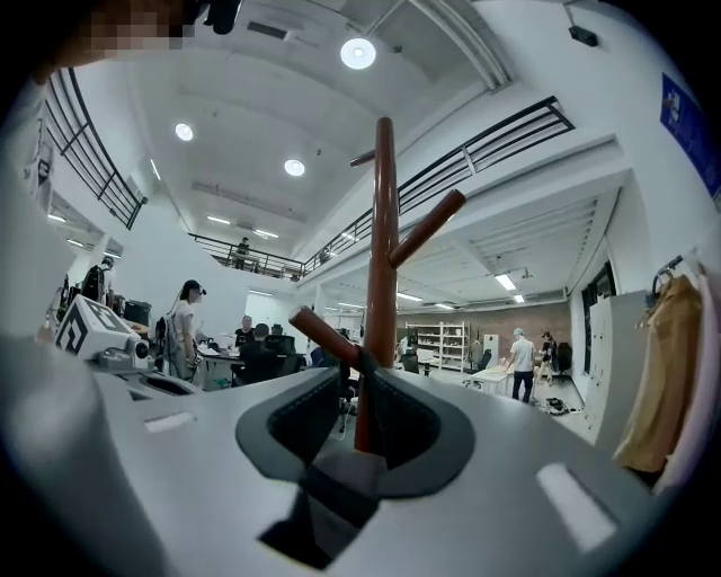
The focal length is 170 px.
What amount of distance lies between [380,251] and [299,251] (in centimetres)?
913.4

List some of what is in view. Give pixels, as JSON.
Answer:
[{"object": "peg", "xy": [318, 335]}]

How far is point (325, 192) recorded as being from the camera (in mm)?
5570

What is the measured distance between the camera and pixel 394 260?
173 mm

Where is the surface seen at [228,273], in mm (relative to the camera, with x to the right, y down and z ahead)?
(-3502, -331, 3942)

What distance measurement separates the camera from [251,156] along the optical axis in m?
4.029

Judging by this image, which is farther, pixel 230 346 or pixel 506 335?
pixel 506 335

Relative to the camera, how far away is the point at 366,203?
4.857 metres

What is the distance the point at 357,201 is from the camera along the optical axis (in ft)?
15.792

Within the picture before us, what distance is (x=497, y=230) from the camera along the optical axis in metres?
1.872

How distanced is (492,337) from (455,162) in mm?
5539

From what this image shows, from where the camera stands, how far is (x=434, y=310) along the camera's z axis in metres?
5.569

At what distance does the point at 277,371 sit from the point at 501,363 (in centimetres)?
484.3

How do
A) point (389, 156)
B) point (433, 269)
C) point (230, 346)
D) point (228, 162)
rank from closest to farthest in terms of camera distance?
1. point (389, 156)
2. point (230, 346)
3. point (433, 269)
4. point (228, 162)

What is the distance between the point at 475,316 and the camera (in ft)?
17.816

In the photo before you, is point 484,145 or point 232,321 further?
point 232,321

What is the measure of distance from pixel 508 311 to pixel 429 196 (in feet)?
16.494

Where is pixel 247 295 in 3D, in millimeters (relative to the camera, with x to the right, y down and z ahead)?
(-3132, 291, 4324)
